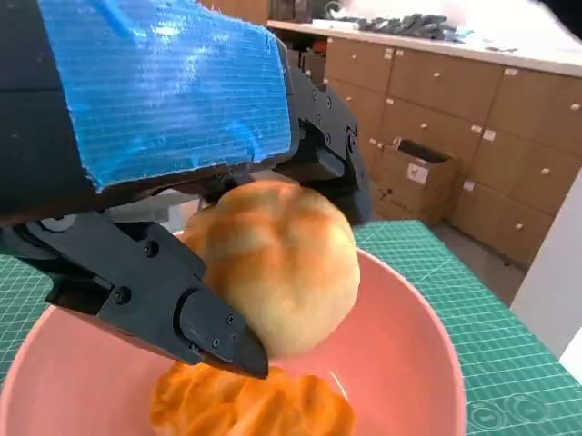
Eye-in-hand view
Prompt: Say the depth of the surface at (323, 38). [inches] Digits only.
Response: 104.6

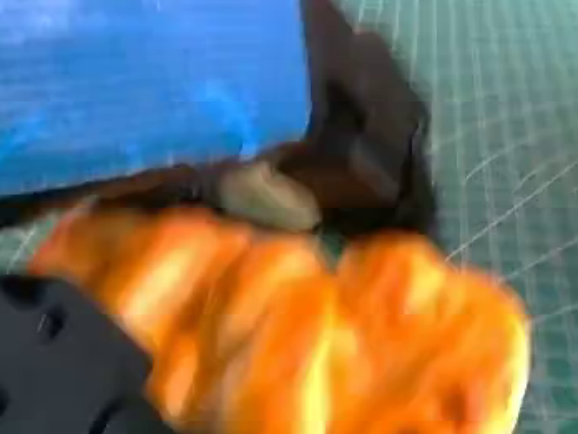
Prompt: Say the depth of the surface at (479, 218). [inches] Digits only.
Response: 8.6

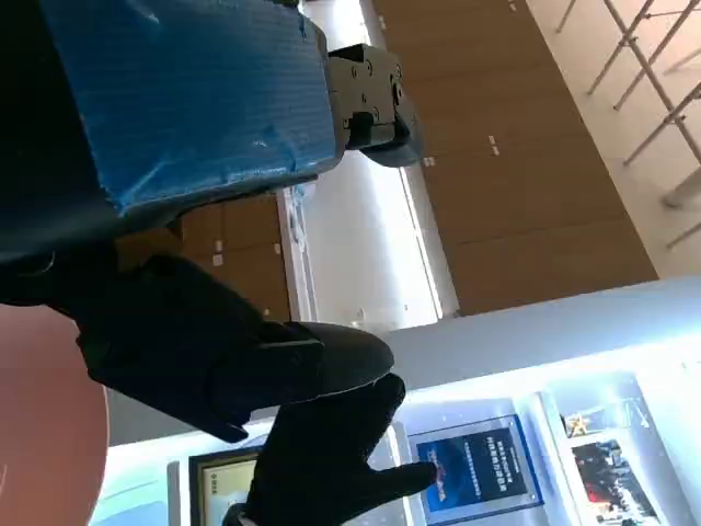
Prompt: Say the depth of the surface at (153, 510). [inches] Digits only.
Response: 39.6

